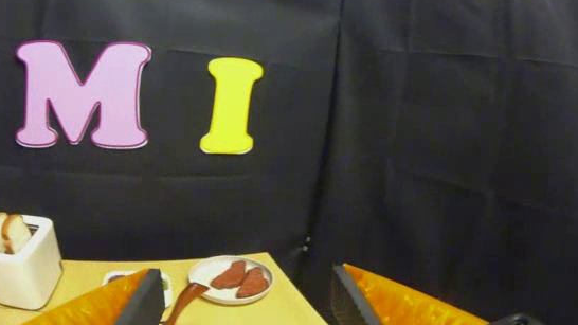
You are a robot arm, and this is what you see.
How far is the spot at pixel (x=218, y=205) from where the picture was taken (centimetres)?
94.3 centimetres.

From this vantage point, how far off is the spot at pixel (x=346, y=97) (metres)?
I'd estimate 1.040 metres.

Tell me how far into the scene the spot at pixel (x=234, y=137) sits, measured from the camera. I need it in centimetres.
93.0 centimetres from the camera.

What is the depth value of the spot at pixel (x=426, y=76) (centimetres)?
Around 84.6 centimetres.

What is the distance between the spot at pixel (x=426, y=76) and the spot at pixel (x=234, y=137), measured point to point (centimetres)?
They're about 56.6 centimetres apart.

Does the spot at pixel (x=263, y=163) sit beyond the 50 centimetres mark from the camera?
Yes.

